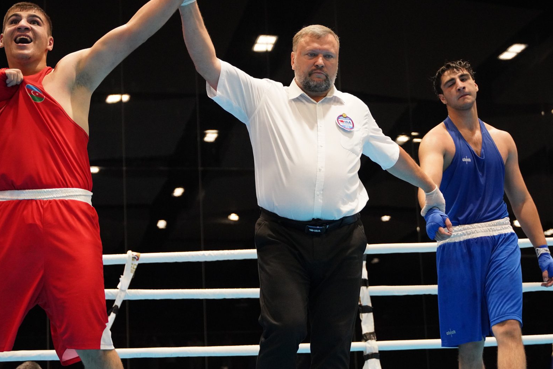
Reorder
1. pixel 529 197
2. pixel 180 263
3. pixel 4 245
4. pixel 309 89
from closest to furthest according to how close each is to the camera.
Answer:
pixel 4 245
pixel 309 89
pixel 529 197
pixel 180 263

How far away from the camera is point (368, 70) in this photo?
8.50m

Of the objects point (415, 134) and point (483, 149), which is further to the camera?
point (415, 134)

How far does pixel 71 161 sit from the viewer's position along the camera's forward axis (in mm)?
2591

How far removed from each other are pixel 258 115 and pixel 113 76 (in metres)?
5.28

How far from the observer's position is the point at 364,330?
3.70 meters

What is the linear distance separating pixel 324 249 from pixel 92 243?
0.78 metres

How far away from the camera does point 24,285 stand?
2473 millimetres

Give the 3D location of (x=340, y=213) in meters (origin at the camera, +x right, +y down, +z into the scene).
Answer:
(0.22, 0.10, 2.81)

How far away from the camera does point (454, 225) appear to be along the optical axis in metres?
3.40

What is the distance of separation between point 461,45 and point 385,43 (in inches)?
33.6

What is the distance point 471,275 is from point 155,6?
165cm

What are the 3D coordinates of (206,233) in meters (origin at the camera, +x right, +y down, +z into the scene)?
(-0.68, 0.47, 7.86)

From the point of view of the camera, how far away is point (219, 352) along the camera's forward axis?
3687mm

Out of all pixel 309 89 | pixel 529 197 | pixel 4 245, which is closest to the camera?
pixel 4 245

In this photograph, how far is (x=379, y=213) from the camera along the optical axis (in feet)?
27.1

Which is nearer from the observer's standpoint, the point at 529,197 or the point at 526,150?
the point at 529,197

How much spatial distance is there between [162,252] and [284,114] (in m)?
5.05

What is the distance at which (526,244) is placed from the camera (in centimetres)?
421

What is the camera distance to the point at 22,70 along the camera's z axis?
277 centimetres

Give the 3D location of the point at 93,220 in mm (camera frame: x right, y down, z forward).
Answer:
(-589, 117, 2601)

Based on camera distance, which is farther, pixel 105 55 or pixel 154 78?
pixel 154 78

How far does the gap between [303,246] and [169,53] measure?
18.6ft
